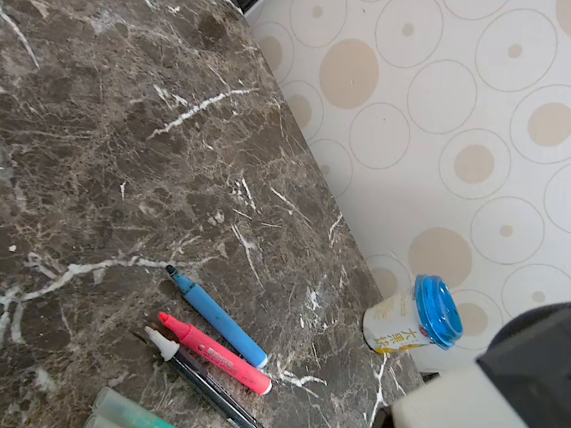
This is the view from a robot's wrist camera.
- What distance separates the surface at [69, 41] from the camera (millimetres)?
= 362
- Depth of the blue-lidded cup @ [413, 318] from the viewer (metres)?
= 0.525
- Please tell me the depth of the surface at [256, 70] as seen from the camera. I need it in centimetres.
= 65.1
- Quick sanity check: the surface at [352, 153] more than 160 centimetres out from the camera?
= no
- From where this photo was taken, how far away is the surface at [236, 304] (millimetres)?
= 392
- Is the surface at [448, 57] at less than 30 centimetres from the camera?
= no
